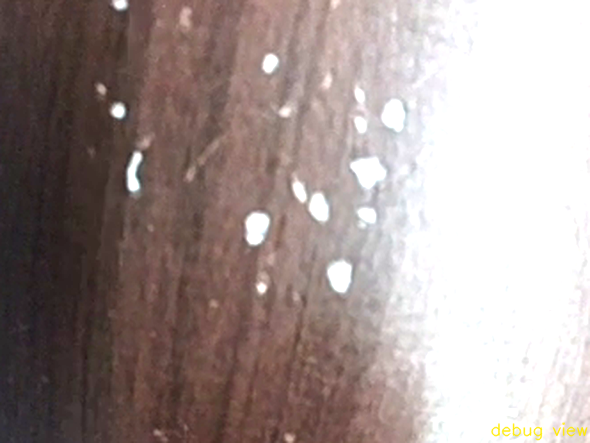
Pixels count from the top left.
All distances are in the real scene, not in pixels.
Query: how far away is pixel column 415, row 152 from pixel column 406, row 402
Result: 3.7 centimeters
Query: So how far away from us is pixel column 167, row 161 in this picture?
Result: 8.0 centimeters
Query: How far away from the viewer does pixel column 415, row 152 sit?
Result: 8.1 centimeters
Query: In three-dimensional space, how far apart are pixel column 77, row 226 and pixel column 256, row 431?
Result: 4.0 centimeters
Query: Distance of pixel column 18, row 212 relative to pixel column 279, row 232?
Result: 3.8 centimeters
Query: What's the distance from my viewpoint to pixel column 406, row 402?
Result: 8.7 centimeters
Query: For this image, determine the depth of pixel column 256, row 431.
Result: 8.6 centimeters
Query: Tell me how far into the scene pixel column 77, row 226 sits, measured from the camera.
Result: 8.1 centimeters
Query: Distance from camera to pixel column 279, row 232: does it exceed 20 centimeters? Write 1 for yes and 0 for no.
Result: 0
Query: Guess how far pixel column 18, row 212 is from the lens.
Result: 8.0 centimeters
